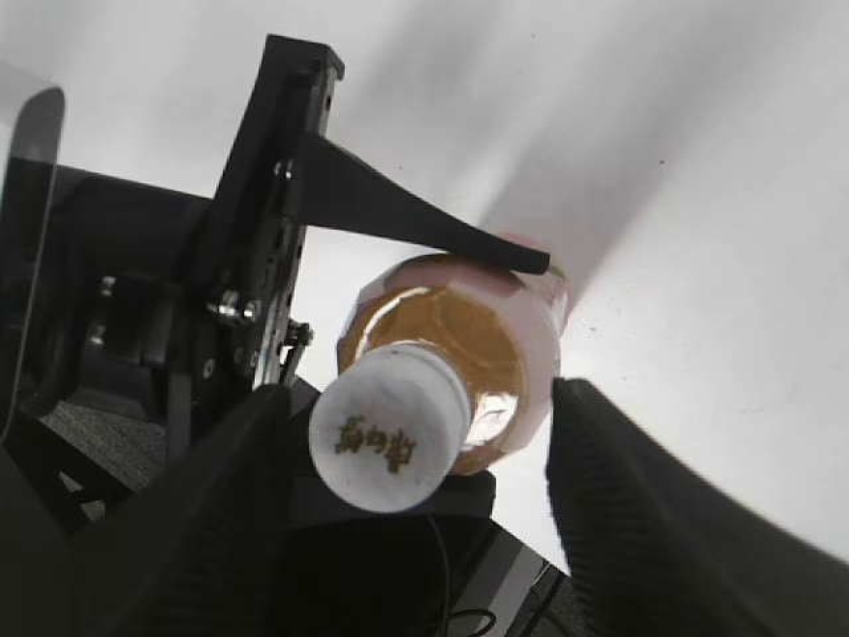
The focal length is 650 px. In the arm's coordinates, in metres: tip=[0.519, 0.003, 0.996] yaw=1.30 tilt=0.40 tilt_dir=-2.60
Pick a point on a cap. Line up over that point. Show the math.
Cap: pixel (389, 425)
Going straight down, the gripper lands at: (423, 428)
Error right in the picture ~ -0.006 m
Error up in the picture ~ 0.000 m
Picture right, in the arm's axes = (cos(yaw), sin(yaw)) = (cos(1.30), sin(1.30)) = (0.267, 0.964)
Picture up, in the arm's axes = (-sin(yaw), cos(yaw)) = (-0.964, 0.267)
Move = error right * picture right + error up * picture up = -0.006 * (0.267, 0.964) + 0.000 * (-0.964, 0.267) = (-0.002, -0.006) m
Goal = tip + move = (0.519, 0.003) + (-0.002, -0.006) = (0.517, -0.003) m
Length of the move = sqrt((-0.002)**2 + (-0.006)**2) = 0.006 m
Lined up to begin with (within 0.02 m)? 0.006 < 0.02, so yes
